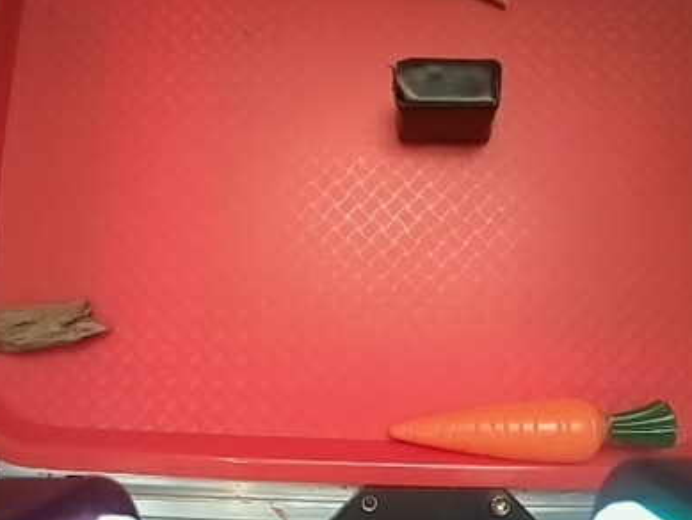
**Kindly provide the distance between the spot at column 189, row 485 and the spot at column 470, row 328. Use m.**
0.162

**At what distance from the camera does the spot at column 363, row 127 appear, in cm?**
31.1

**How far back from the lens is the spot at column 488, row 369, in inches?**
11.3

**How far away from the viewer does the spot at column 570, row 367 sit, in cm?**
28.5

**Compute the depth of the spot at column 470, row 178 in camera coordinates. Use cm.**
30.4

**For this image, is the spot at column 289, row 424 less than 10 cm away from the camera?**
Nope

